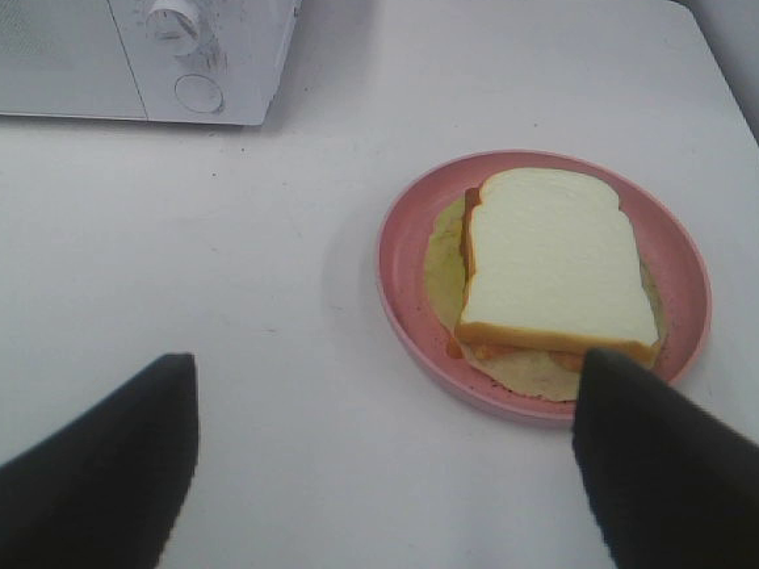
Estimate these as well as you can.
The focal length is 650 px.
- If the image were rotated 180 degrees, which side would the boxy white microwave oven at [134, 29] be on, right or left?
(1) left
(2) right
- 2
- Sweeping left in the camera image, does the gripper travel toward or away from the white round push button at [198, 95]?
(1) toward
(2) away from
- 1
- On a round trip from its current spot to the white round push button at [198, 95] and back, does the gripper's return leg head left in the camera view?
(1) no
(2) yes
- 1
- If this photo were flipped top-to-bottom, on which side of centre would the pink round plate at [669, 252] be: right or left?
(1) right
(2) left
- 1
